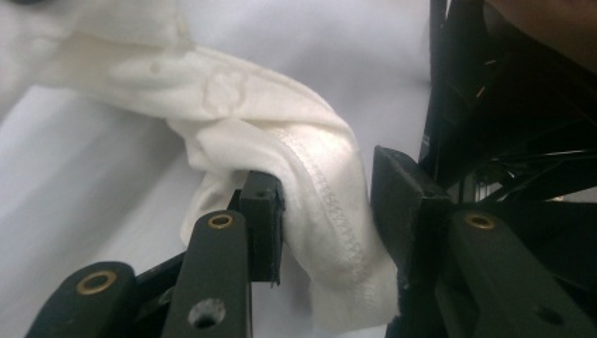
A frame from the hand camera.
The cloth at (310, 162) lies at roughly 95 millimeters from the camera.
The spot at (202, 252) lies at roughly 61 millimeters from the camera.
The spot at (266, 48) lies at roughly 198 millimeters from the camera.
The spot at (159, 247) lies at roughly 125 millimeters from the camera.
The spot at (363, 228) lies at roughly 97 millimeters from the camera.
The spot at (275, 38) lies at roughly 205 millimeters from the camera.
